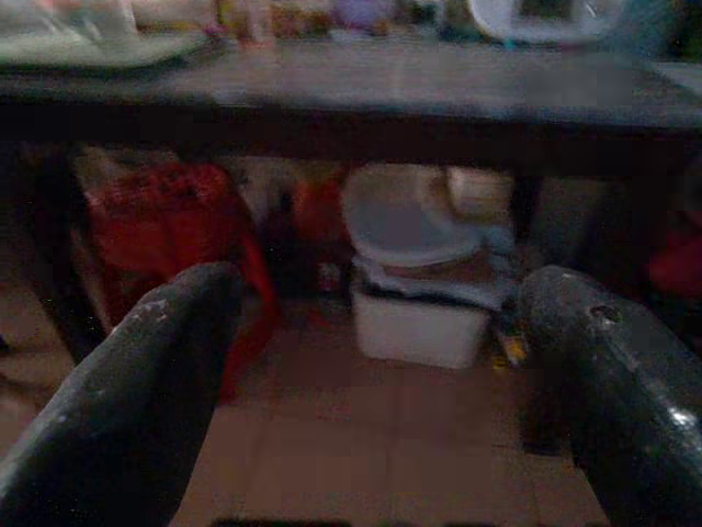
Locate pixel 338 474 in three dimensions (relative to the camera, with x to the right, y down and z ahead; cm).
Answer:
(-3.4, 42.3, 88.8)

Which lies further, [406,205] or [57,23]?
[406,205]

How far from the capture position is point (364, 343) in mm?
1091

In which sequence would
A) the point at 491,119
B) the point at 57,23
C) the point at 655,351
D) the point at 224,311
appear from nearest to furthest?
the point at 655,351
the point at 224,311
the point at 491,119
the point at 57,23

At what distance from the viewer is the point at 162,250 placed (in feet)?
2.735

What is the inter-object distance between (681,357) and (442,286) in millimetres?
883

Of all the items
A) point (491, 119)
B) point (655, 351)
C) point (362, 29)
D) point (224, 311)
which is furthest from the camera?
point (362, 29)

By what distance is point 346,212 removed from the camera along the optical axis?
105.5cm

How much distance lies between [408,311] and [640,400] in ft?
3.052

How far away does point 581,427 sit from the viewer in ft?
0.247

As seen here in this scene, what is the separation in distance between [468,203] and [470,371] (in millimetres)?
406

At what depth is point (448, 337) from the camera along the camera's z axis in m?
1.026

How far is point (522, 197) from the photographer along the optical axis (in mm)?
1039

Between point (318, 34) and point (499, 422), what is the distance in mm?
885

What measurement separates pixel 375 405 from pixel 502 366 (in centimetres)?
33.1

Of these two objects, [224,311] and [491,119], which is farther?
[491,119]

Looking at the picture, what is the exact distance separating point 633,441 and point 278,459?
3.106ft

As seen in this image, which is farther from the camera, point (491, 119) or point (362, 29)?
point (362, 29)

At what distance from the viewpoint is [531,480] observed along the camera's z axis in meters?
0.881

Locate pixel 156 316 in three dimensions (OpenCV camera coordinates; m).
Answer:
(-0.032, 0.009, 0.071)

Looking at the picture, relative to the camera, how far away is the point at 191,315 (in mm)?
74

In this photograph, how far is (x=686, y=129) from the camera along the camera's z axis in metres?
0.488

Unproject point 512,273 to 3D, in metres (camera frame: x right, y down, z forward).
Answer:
(0.340, 0.027, 0.970)
